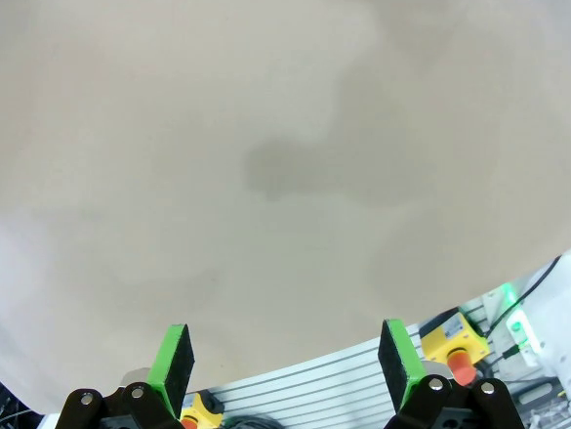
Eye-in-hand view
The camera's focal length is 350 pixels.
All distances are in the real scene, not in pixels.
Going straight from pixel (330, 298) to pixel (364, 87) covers 18.0 cm.
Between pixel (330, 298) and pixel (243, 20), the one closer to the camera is pixel (243, 20).
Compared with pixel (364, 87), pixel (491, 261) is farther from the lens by 4.6 cm.
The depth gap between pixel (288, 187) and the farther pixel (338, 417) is 34.5 cm.
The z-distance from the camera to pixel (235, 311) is 32.6 cm.
